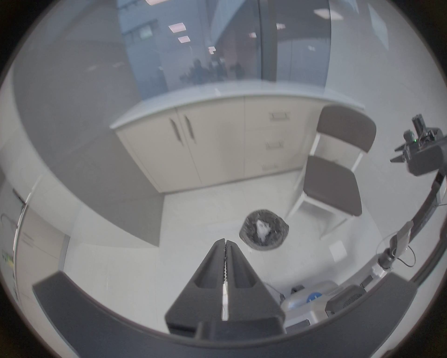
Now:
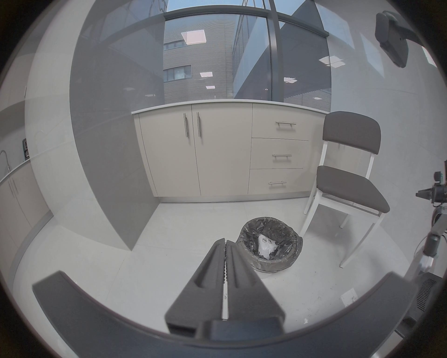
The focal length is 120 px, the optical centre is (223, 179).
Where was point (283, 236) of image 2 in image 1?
[275, 223]
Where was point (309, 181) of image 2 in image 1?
[300, 160]
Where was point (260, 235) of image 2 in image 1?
[258, 221]
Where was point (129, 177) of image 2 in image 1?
[135, 191]
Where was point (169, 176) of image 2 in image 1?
[169, 175]
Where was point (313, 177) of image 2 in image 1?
[304, 158]
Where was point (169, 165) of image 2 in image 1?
[166, 167]
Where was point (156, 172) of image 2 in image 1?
[155, 174]
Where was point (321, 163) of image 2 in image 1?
[312, 153]
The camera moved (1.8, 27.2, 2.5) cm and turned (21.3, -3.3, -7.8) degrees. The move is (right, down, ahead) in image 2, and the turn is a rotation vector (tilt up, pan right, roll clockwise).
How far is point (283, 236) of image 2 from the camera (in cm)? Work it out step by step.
In image 1: (275, 223)
Lens distortion: too large to triangulate
Depth by eye ≈ 48.6 cm
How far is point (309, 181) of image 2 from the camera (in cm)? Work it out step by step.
In image 1: (300, 160)
Lens distortion: too large to triangulate
Depth by eye ≈ 92.4 cm
